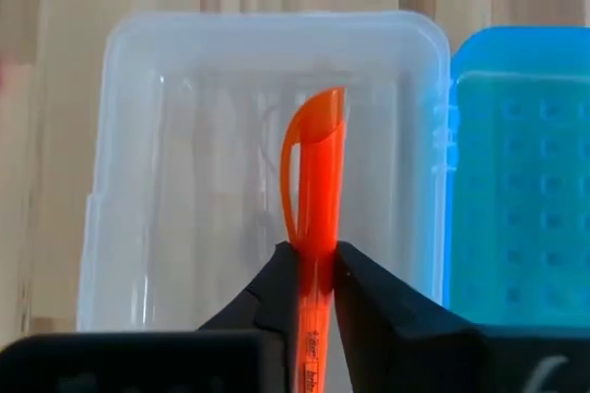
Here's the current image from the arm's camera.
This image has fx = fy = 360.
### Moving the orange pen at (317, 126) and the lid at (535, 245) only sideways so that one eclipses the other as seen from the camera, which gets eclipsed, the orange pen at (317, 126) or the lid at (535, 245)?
the lid

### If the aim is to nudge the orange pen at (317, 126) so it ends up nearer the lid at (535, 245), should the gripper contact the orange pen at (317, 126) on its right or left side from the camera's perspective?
left

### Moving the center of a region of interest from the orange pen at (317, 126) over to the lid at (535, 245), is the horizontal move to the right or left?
right

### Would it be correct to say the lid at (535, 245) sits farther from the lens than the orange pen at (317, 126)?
yes

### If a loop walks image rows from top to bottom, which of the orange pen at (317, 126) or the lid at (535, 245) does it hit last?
the lid

